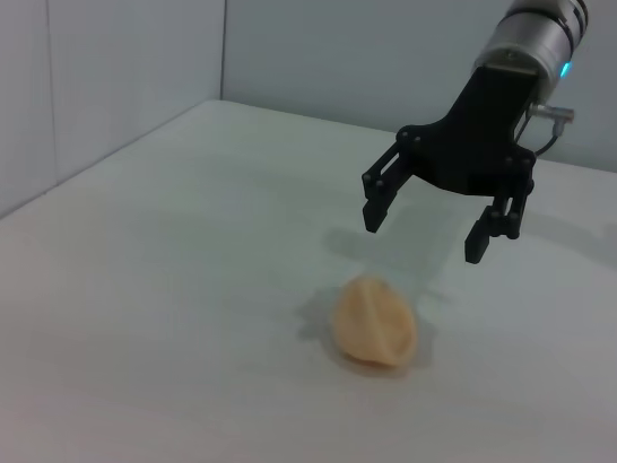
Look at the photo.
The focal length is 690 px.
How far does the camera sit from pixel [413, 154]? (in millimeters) Estimated at 468 mm.
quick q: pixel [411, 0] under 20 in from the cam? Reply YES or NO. NO
